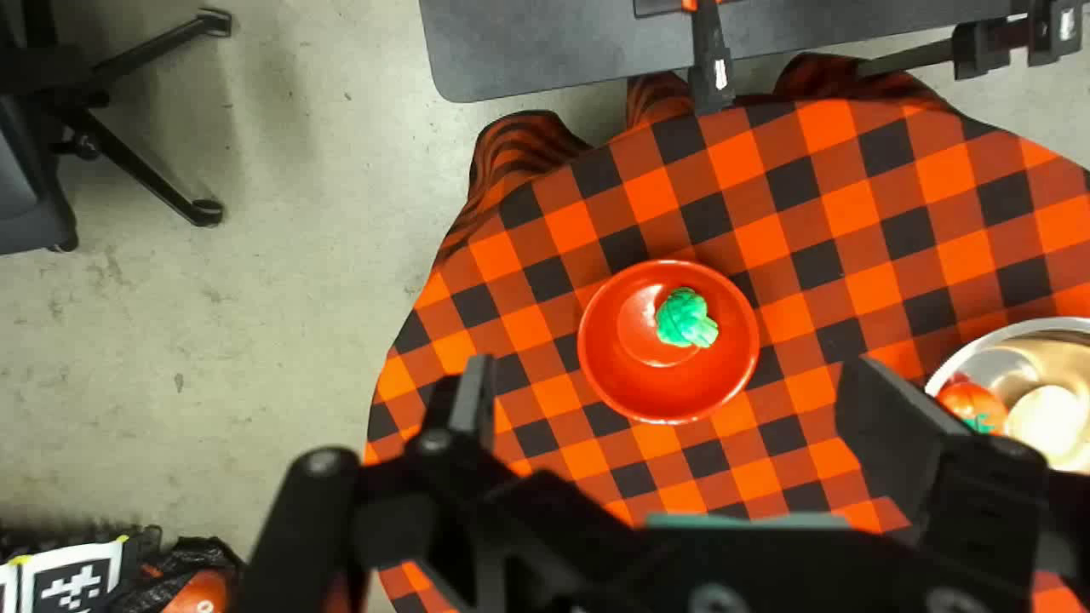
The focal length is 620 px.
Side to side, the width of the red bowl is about 17 centimetres.
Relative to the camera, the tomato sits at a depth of 57 centimetres.
